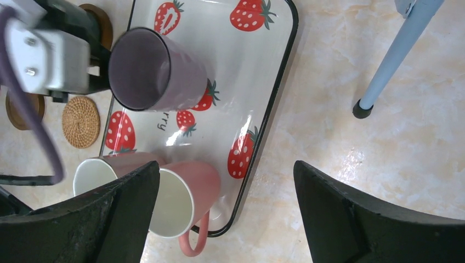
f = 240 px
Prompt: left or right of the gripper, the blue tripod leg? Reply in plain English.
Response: Right, judging by the image.

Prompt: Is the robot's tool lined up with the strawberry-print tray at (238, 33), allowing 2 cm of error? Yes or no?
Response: no

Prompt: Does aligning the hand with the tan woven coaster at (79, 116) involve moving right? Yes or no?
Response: no

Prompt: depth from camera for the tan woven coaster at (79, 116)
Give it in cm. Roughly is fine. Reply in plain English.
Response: Close to 45 cm.

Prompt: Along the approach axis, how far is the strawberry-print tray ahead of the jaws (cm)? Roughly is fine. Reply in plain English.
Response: Looks like 24 cm.

